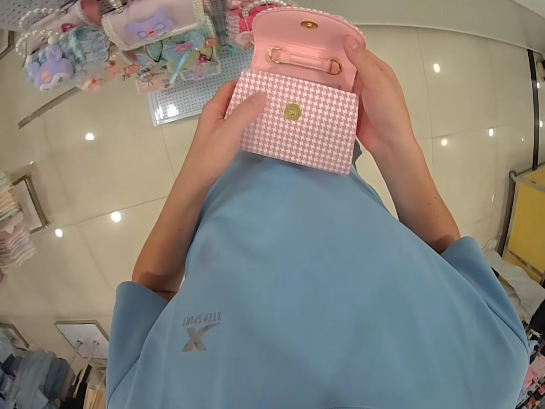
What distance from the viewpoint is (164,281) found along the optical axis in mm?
344

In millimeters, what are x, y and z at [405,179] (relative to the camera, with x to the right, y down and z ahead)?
(153, -28, 276)

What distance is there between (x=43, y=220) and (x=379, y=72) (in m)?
2.098

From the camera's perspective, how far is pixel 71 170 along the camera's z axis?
1.314m

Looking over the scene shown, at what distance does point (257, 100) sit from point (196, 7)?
0.202 metres

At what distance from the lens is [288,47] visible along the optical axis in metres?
0.261

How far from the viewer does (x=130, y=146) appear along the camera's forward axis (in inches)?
49.29

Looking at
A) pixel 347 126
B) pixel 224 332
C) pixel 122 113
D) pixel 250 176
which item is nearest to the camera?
pixel 224 332

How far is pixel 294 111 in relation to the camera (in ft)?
0.862

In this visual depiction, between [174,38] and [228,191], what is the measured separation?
381mm

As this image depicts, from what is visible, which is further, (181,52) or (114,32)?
(181,52)

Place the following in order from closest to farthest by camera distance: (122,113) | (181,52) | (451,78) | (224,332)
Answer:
1. (224,332)
2. (181,52)
3. (122,113)
4. (451,78)

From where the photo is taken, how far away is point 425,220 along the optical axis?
1.005 feet

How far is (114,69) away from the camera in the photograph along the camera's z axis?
0.464 metres

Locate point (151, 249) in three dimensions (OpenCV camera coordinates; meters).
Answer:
(-0.165, 0.062, 0.333)

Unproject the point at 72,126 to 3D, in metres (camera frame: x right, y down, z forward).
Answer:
(-1.219, -0.466, 1.216)

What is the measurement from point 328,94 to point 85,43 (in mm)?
381

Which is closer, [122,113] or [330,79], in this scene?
[330,79]

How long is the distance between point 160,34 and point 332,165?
0.309 meters

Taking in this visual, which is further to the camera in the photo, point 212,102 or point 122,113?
point 122,113

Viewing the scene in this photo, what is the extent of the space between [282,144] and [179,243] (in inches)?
7.27

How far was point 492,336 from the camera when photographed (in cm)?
13.9

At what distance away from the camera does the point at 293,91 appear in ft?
0.834
